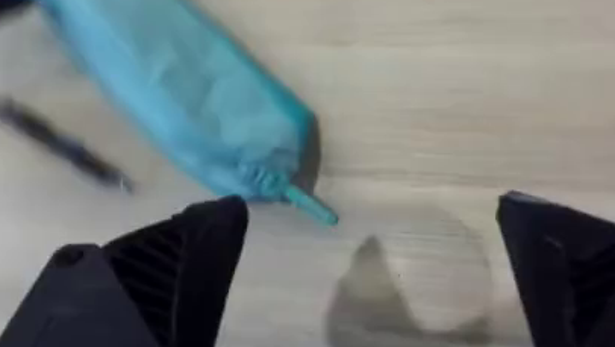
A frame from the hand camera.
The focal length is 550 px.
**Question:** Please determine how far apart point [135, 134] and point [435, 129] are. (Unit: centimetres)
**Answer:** 21.2 centimetres

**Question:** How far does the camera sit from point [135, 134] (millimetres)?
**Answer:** 407 millimetres

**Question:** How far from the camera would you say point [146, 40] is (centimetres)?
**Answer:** 32.3 centimetres

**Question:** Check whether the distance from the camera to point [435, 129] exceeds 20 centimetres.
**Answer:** yes

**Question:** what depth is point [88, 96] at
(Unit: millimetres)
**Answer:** 429 millimetres

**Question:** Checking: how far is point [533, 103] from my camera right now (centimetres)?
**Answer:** 31.8 centimetres

